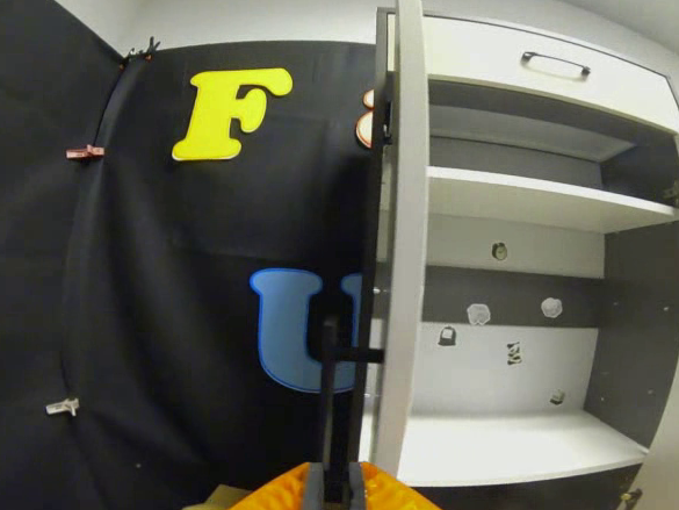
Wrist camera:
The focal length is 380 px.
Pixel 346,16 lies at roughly 929 mm from the camera.
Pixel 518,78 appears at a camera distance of 443 mm.
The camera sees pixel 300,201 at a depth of 844 mm.
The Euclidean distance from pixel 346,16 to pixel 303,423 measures 1292 mm.
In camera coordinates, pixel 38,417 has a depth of 562 mm.
